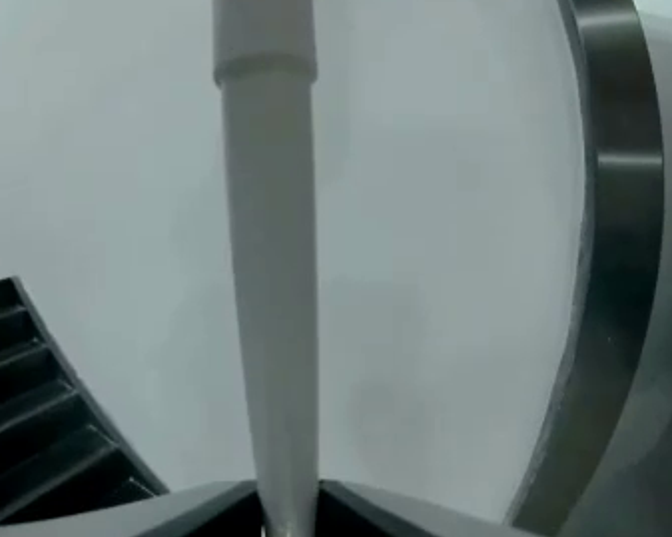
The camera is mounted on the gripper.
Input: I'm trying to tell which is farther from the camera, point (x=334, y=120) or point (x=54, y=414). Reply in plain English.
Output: Point (x=54, y=414), it's more distant.
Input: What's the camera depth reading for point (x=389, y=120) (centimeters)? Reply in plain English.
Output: Roughly 35.4 cm from the viewpoint.
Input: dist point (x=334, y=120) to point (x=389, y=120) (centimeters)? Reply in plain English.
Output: I get 7.1 cm.
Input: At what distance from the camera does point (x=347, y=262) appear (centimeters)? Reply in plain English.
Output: That's 39.7 cm.
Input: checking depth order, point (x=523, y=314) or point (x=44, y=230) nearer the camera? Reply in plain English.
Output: Point (x=523, y=314) is nearer.
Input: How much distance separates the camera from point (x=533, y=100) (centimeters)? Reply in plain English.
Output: 28.9 cm.
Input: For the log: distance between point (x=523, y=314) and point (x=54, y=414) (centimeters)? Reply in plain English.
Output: Somewhere around 121.6 cm.
